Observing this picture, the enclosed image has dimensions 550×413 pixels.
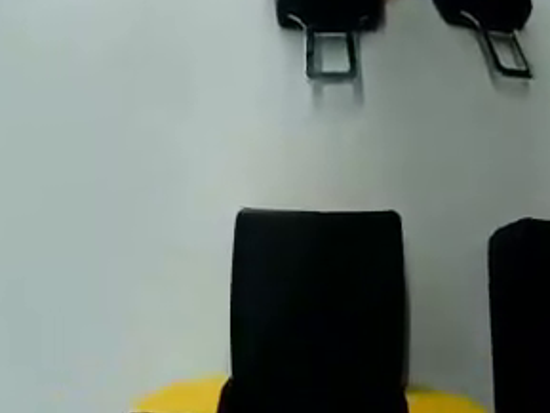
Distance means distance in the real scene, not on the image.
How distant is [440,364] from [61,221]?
0.16 meters

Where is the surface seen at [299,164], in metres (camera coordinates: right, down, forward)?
(0.010, -0.016, 0.155)

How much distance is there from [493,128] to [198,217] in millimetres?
130

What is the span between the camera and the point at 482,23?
164 millimetres

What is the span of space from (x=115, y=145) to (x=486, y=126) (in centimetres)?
16.1

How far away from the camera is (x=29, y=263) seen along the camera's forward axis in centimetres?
14.8

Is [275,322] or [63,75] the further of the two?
[63,75]

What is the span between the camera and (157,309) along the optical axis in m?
0.14

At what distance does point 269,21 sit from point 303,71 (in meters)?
0.04

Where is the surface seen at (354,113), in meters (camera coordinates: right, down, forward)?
(0.033, -0.039, 0.161)

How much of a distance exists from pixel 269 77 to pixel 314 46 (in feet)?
0.09

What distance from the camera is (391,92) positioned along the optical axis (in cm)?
16.4

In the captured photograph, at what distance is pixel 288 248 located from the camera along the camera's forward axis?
106 mm

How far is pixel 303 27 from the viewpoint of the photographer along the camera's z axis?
17.4cm

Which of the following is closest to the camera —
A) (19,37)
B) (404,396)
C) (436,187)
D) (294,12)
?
(404,396)

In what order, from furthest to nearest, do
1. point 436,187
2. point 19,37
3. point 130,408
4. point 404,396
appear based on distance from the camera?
point 19,37
point 436,187
point 130,408
point 404,396

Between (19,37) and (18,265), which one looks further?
(19,37)

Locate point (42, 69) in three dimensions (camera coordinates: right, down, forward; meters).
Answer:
(-0.128, -0.072, 0.185)

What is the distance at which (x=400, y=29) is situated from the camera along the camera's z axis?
0.579ft

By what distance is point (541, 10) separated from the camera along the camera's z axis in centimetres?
18.1

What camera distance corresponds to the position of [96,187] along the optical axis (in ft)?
0.52

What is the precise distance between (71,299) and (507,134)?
195 millimetres

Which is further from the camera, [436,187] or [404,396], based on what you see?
[436,187]
